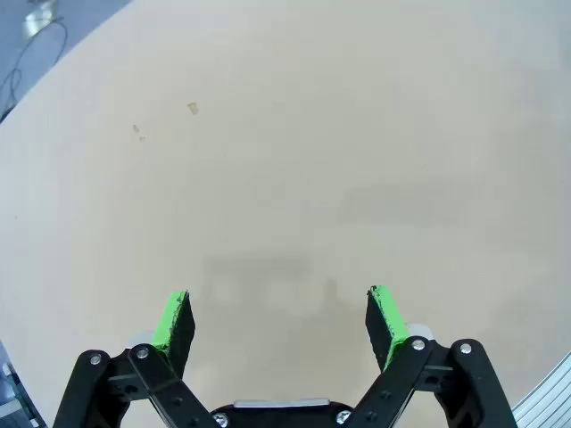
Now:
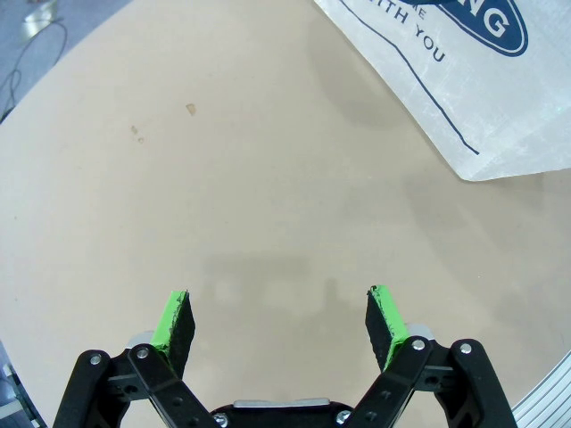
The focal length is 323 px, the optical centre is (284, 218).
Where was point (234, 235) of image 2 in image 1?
[234, 235]
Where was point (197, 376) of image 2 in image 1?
[197, 376]
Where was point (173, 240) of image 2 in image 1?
[173, 239]
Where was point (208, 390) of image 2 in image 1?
[208, 390]
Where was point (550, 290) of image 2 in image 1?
[550, 290]
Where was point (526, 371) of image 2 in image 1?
[527, 371]
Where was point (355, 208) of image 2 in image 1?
[355, 207]
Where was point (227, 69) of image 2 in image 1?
[227, 67]
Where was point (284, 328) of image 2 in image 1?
[284, 328]
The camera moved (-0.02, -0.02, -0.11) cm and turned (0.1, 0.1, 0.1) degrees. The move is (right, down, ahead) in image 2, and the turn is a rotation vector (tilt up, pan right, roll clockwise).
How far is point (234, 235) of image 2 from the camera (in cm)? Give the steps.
In image 1: (234, 235)
Lens distortion: small
Without the rotation = (234, 235) rotated by (-0.1, -0.1, -0.1) degrees = (233, 236)
Disparity in x = 233 - 234 = -1 px, too small to triangulate
Depth ≈ 25.8 cm
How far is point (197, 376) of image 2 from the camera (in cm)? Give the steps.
In image 1: (197, 376)
Lens distortion: too large to triangulate
Depth ≈ 25.0 cm
